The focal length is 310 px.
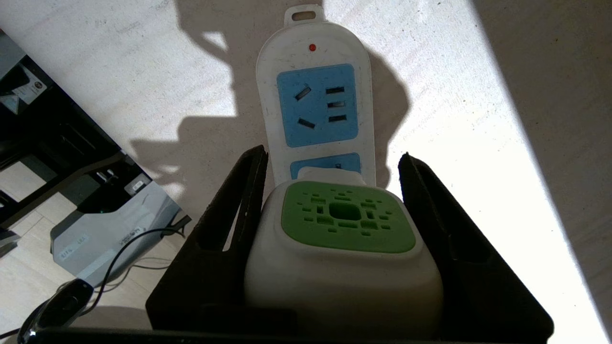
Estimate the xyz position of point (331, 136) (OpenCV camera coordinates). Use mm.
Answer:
(11, -17, 148)

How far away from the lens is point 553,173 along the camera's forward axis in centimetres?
21.3

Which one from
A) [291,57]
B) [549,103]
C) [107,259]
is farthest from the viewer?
[107,259]

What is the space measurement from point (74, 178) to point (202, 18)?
0.710 metres

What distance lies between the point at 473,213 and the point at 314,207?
0.177 metres

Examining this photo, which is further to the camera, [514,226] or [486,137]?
[514,226]

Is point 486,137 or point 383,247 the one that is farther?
point 486,137

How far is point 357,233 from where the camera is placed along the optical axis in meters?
0.081

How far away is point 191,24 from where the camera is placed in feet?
0.523

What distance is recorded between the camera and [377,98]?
183 millimetres

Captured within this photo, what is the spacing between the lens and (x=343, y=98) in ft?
0.467

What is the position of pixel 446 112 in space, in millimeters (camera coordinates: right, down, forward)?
(85, -37, 190)

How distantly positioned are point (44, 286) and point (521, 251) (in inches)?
58.48

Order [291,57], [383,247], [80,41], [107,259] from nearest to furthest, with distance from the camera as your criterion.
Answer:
1. [383,247]
2. [291,57]
3. [80,41]
4. [107,259]

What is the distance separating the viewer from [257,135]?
18.6cm

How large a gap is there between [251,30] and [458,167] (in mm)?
153

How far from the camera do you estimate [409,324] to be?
0.228 ft

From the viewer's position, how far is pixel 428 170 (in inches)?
4.56

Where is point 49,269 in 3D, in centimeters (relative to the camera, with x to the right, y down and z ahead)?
(-92.3, 34.9, 110.3)

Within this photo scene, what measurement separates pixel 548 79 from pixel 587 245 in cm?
14.4

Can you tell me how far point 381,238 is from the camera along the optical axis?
8.0 cm

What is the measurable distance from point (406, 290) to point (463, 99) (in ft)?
0.507

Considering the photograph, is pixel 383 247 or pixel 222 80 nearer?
pixel 383 247
